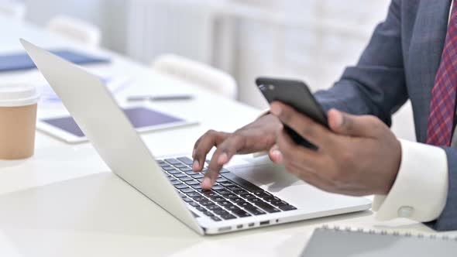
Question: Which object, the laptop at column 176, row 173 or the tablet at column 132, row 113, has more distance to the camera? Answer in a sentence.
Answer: Of the laptop at column 176, row 173 and the tablet at column 132, row 113, the more remote from the camera is the tablet.

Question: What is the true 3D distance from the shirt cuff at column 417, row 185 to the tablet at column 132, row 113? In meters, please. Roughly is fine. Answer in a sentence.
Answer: The shirt cuff at column 417, row 185 and the tablet at column 132, row 113 sit about 0.7 meters from each other.

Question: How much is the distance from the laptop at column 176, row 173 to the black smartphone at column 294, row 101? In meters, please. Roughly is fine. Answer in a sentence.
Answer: The direct distance between the laptop at column 176, row 173 and the black smartphone at column 294, row 101 works out to 0.3 meters.

